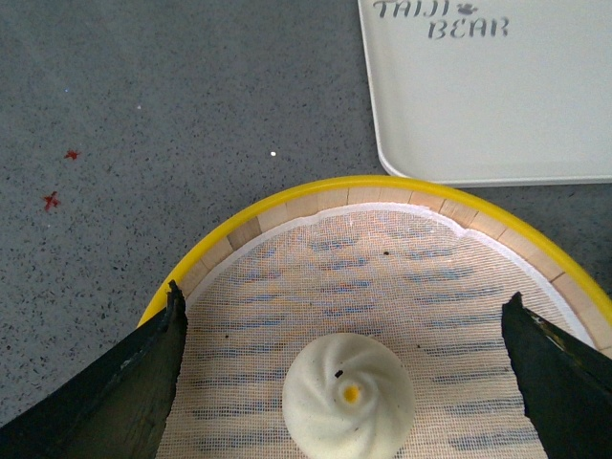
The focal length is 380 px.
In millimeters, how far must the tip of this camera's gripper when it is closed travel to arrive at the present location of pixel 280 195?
114

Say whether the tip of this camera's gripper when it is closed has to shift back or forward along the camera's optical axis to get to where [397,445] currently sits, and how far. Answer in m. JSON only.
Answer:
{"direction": "forward", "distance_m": 0.052}

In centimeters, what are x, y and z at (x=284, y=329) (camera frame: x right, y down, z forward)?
(-1.1, 5.1, 20.6)

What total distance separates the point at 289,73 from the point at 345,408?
292 mm

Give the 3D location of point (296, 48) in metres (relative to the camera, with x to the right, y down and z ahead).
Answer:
(-0.008, -0.181, 0.367)

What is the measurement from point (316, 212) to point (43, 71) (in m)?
0.35

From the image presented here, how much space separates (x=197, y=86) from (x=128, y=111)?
0.07m

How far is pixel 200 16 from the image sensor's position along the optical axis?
0.41 m

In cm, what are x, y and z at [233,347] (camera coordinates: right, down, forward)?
(-3.8, 5.9, 20.0)

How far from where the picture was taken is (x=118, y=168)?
0.30 m

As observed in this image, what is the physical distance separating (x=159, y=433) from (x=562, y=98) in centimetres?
37.2

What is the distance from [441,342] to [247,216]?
12.1 centimetres

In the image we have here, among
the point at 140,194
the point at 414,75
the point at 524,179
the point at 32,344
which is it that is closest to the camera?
the point at 32,344

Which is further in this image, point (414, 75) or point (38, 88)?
point (38, 88)

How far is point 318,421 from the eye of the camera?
0.499ft

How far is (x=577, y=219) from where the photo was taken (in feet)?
0.83

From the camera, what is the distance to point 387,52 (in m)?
0.35

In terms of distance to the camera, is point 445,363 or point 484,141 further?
point 484,141

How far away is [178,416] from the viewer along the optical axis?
0.18 m

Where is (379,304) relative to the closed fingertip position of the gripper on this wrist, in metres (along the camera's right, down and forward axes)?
(0.032, 0.017, 0.110)

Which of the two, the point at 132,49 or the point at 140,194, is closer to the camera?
the point at 140,194

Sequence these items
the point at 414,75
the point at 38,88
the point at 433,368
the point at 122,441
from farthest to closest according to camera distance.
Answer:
the point at 38,88 > the point at 414,75 > the point at 433,368 > the point at 122,441

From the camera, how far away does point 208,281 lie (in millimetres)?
207

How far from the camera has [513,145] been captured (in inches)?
11.27

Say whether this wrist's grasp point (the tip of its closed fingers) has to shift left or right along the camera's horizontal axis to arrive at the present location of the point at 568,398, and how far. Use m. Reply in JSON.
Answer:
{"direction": "right", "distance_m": 0.045}

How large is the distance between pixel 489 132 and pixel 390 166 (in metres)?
0.09

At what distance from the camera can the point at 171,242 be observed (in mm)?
266
